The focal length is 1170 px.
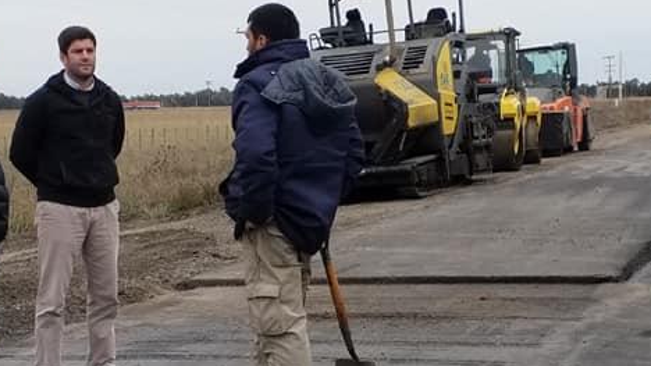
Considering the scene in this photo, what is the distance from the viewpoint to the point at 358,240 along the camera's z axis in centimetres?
1222

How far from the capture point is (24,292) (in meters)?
9.53

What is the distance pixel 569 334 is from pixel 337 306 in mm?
2302

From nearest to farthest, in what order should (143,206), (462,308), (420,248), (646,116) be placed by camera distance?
(462,308) < (420,248) < (143,206) < (646,116)

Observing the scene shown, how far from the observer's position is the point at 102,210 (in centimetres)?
625

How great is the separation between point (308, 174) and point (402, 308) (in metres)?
3.46

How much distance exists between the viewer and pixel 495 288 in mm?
9098

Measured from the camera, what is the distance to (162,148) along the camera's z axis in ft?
88.3

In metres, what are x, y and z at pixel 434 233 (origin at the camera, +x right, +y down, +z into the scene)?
(1.18, 0.54, 12.52)

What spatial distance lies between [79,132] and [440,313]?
316 centimetres

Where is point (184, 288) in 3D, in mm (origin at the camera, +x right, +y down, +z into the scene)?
(-1188, 890, 9787)

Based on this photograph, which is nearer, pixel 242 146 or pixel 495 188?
pixel 242 146

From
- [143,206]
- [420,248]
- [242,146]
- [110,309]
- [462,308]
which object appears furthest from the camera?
[143,206]

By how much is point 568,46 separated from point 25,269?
22.1 metres

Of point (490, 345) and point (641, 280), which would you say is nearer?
point (490, 345)

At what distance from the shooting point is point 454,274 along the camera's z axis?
960 centimetres

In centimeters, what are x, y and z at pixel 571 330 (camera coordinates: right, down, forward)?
(157, 94, 741)

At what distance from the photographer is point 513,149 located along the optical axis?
22156 millimetres

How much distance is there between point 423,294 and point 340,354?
83.5 inches

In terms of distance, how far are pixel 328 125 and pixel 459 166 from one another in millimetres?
13421

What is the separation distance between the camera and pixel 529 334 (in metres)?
7.33

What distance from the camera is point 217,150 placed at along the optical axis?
26.4 metres

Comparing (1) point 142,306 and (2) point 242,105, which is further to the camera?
(1) point 142,306
